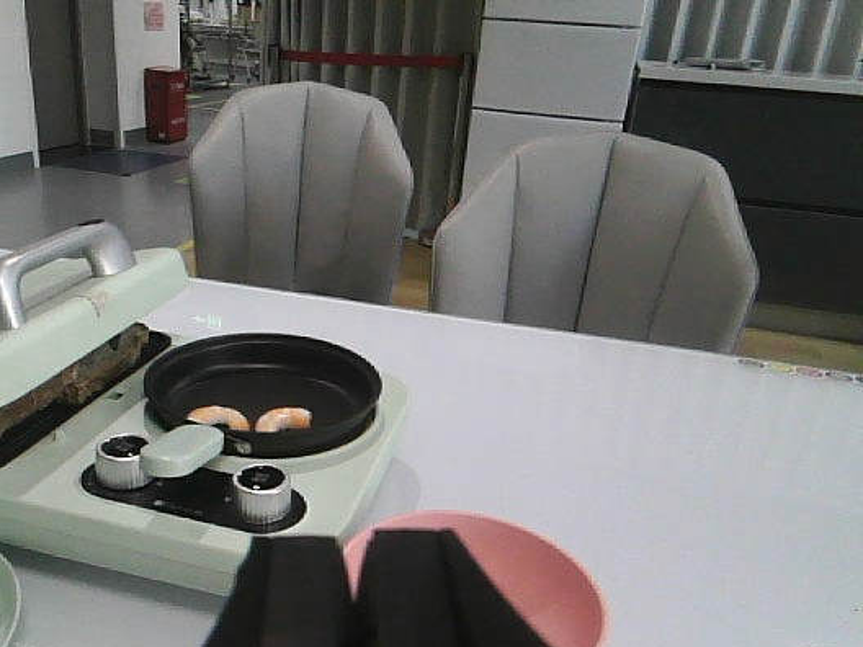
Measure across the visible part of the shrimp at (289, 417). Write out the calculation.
Actual size ~ 3.6 cm
Opposite edges: (258, 422), (311, 415)
Apparent size = sqrt((311 - 258)**2 + (422 - 415)**2) = 53 px
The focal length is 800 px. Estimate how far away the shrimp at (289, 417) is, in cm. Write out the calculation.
Distance = focal length * actual size / apparent size = 800 * 3.6 / 53 = 54.3 cm
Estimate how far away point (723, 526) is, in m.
0.57
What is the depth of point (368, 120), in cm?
175.7
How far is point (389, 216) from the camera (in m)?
1.71
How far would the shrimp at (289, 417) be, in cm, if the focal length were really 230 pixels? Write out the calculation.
Distance = focal length * actual size / apparent size = 230 * 3.6 / 53 = 15.6 cm
